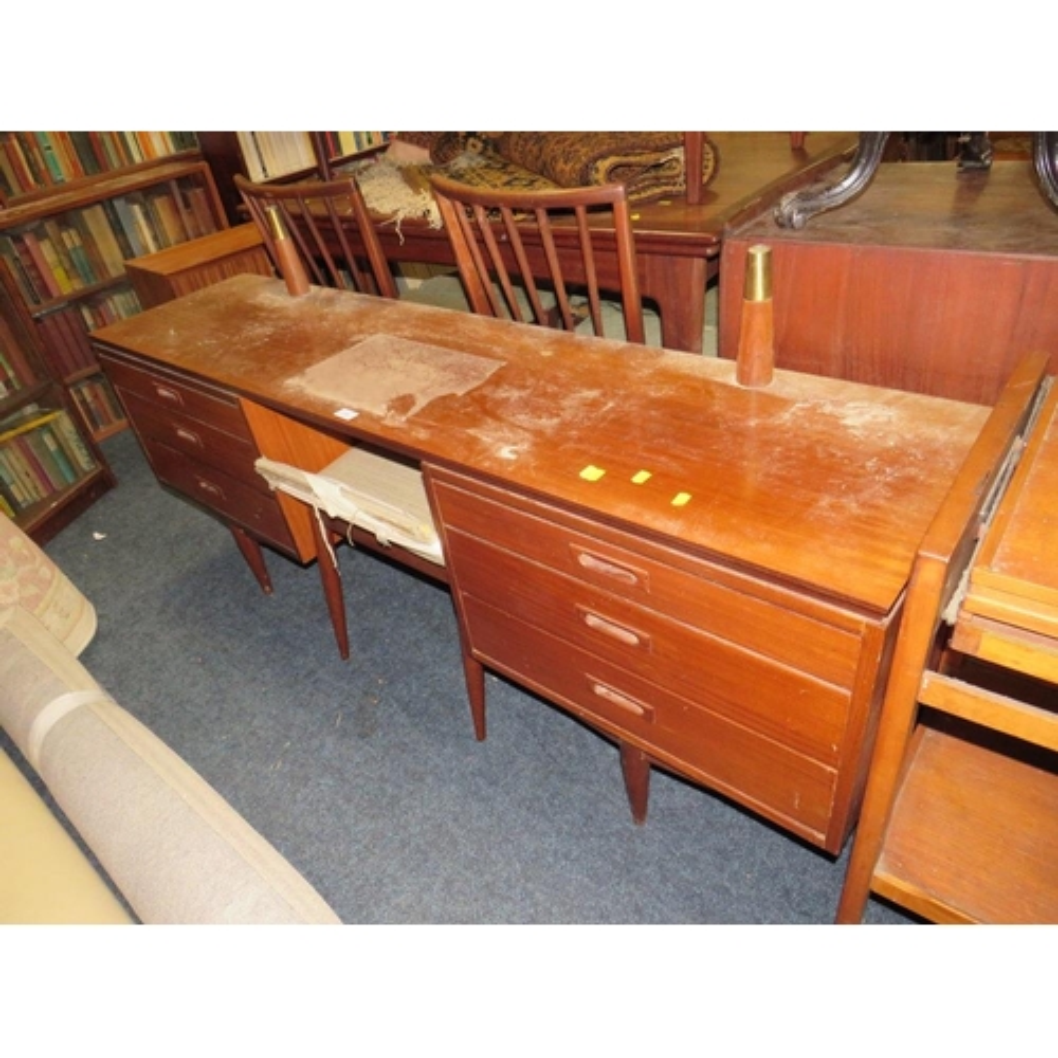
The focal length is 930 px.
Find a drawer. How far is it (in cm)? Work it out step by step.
Location: (657, 580)
Edges: (432, 483), (860, 657)
Size in pixels = sqrt((860 - 432)^2 + (657 - 483)^2) = 462 px
Physical size: about 50.0 cm
Depth = focal length * physical size / size in pixels = 930 * 50.0 / 462 = 100.6 cm
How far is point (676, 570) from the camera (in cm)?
99.0
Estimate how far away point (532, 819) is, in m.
1.458
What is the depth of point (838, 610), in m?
0.886
